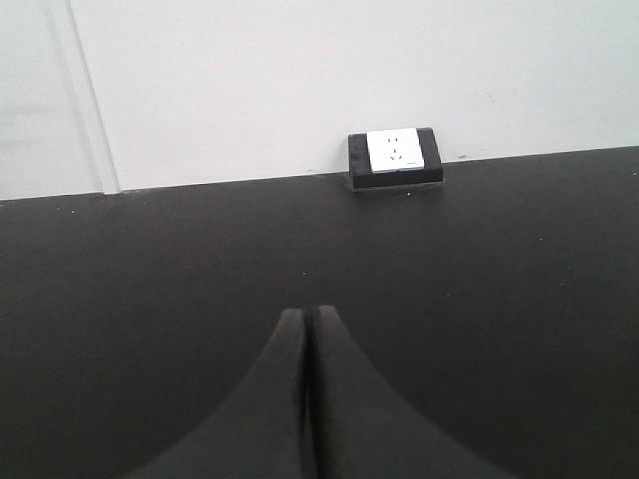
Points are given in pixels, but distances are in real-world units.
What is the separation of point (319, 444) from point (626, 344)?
42.4cm

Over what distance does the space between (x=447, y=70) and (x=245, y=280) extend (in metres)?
0.50

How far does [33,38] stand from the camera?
2.553 ft

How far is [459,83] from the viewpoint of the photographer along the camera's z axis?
2.693 ft

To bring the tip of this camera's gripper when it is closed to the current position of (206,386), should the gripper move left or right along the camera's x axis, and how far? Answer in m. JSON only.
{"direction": "left", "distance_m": 0.087}

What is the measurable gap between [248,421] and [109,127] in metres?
0.86

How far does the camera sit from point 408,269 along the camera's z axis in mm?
563

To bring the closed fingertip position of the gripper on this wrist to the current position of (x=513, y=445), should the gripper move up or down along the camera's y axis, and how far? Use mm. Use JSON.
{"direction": "down", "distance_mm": 128}

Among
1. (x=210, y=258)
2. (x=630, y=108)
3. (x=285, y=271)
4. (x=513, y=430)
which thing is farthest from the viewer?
(x=630, y=108)

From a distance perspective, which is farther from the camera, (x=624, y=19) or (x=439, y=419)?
(x=624, y=19)

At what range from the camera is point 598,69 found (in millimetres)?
815

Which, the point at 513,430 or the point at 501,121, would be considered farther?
the point at 501,121

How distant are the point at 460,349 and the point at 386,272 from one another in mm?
143

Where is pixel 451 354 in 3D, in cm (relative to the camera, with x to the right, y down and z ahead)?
(12.5, 11.9, 42.9)

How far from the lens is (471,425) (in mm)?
360

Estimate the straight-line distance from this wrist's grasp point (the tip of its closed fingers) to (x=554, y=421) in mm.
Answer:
318

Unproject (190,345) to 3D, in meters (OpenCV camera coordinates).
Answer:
(-0.113, 0.123, 0.473)

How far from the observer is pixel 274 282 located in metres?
0.56

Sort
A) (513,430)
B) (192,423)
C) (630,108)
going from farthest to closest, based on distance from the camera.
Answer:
(630,108)
(192,423)
(513,430)

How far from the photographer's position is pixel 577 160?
32.60 inches

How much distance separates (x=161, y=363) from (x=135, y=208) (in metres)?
0.41

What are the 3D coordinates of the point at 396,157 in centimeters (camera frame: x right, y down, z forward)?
(14.4, -9.8, 80.0)

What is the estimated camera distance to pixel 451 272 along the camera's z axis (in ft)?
1.80

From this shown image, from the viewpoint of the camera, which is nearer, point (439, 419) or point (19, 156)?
point (439, 419)

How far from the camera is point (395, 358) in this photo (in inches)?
16.98

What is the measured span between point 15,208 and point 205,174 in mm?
322

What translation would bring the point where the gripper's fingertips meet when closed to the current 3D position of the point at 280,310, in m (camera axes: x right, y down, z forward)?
(-0.029, 0.067, 0.391)
